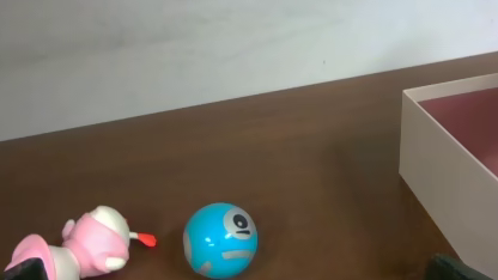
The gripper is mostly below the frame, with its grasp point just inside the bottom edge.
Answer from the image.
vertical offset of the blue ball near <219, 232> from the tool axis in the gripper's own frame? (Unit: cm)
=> down 11.7 centimeters
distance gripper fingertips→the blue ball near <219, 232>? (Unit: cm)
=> around 19.7 centimeters
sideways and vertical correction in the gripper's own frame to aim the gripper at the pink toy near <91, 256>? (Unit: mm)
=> left 123 millimeters; down 155 millimeters
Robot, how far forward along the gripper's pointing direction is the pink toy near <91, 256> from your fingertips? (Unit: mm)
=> around 174 millimeters
